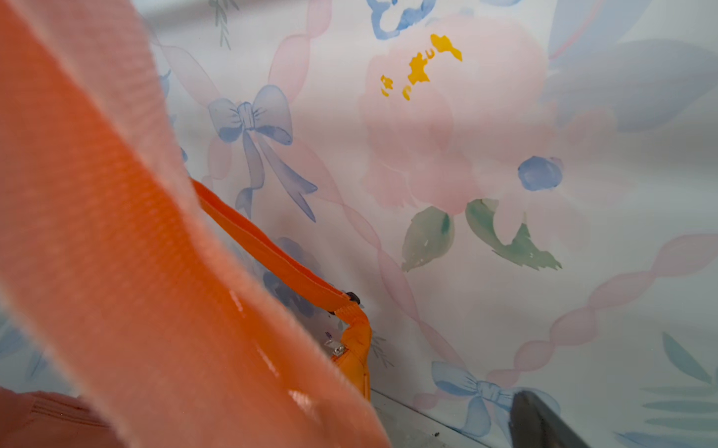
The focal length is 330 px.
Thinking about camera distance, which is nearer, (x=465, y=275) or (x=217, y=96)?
(x=465, y=275)

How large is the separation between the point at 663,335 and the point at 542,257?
0.333ft

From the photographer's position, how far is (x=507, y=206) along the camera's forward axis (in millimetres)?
271

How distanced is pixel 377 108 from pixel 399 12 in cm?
7.4

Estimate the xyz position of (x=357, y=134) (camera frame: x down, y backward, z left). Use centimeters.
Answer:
(-8.3, -32.6, 0.1)

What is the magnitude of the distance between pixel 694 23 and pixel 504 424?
1.278 feet

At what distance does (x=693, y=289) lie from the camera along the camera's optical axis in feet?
0.72

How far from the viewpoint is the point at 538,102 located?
22.6cm

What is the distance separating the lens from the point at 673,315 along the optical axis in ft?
0.77

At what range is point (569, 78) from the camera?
0.21 m

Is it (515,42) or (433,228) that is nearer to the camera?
(515,42)

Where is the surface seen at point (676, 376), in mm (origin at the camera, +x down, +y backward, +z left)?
(114, -251, -256)

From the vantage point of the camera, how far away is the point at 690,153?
0.19 meters

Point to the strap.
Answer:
(107, 190)

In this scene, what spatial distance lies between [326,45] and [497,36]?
0.15 metres

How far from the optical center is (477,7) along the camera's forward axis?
223mm

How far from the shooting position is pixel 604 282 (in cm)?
25.2
